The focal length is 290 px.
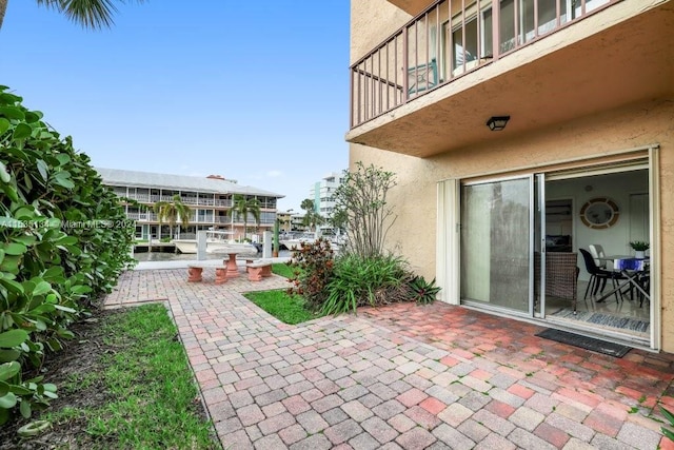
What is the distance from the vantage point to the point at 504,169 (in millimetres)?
4852

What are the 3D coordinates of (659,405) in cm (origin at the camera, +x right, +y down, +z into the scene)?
(259, 144, 235)

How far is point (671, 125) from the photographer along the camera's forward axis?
3.35 metres

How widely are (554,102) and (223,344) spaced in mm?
4983

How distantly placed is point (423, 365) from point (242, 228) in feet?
155

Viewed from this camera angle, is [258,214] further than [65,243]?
Yes

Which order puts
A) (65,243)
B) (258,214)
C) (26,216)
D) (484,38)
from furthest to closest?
1. (258,214)
2. (484,38)
3. (65,243)
4. (26,216)

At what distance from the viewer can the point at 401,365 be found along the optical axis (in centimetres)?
306

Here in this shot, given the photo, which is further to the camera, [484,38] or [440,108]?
[484,38]

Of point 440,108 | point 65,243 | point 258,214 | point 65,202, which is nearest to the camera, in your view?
point 65,243

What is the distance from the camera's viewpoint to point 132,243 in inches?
272

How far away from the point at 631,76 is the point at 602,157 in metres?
1.26

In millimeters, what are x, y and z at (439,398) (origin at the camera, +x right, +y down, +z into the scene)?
(861, 1458, 2459)

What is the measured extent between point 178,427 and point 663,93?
5730 millimetres

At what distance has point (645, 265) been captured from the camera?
4875mm

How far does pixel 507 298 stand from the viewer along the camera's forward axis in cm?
495

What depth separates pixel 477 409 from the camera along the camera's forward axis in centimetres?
231

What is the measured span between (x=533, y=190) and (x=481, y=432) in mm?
3835

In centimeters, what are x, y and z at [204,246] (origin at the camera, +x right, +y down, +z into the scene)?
(-548, 87, 1216)

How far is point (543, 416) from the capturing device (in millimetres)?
2221

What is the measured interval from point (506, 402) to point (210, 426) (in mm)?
2318

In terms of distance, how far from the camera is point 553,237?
8.77 metres

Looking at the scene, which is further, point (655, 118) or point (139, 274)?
point (139, 274)
